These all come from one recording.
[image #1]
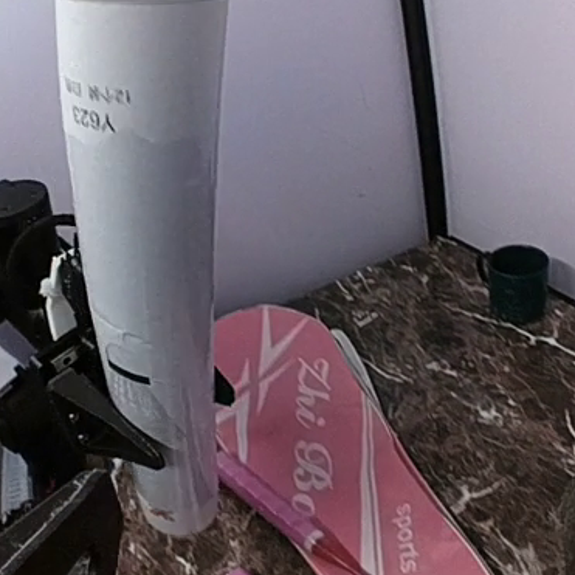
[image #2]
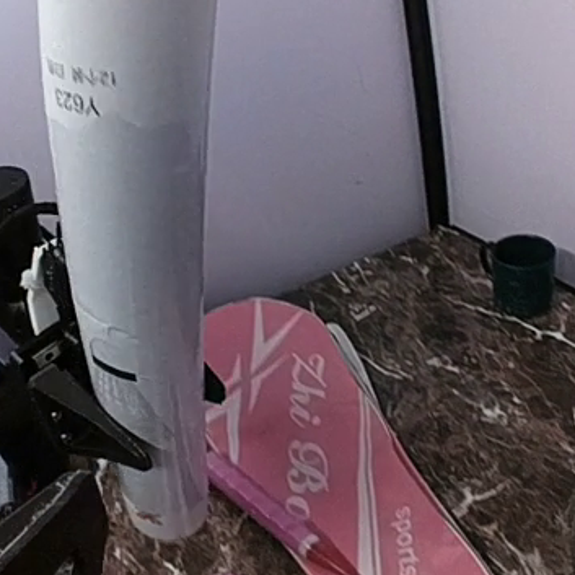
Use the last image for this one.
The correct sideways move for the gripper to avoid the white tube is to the right.
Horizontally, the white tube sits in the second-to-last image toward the left.
